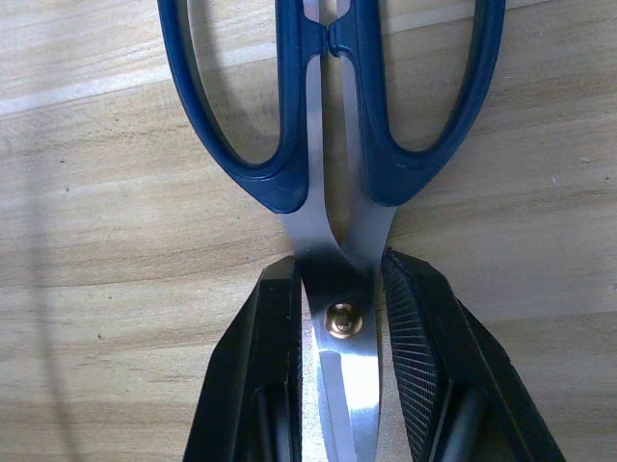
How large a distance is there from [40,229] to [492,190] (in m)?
0.139

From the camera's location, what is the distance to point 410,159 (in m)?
0.087

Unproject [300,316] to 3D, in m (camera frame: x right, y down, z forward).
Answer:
(-0.001, 0.018, 0.080)

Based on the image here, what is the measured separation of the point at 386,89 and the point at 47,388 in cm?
14.9

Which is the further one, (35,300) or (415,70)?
(35,300)

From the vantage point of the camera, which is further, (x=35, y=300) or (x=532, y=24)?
(x=35, y=300)

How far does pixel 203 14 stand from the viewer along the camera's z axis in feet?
0.337

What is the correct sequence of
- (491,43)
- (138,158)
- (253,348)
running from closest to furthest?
(253,348) < (491,43) < (138,158)

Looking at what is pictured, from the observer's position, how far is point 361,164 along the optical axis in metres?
0.094

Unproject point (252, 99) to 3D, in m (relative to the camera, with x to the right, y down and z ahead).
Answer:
(-0.015, -0.036, 0.103)

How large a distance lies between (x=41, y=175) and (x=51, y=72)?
3.2cm

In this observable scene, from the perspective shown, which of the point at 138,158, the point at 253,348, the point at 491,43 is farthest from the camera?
the point at 138,158

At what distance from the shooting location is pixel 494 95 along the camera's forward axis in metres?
0.096

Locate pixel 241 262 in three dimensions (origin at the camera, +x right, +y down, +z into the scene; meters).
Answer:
(-0.019, 0.009, 0.112)

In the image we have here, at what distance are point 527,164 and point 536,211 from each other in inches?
0.50

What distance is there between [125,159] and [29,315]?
0.221ft

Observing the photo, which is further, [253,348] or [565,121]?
[565,121]

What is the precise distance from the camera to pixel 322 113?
0.098 metres

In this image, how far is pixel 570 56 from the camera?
0.093 metres

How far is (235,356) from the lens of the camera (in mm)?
66

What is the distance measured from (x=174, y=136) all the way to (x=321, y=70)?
0.152 feet

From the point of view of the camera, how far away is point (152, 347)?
123 mm

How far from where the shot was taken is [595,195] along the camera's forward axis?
3.83 inches
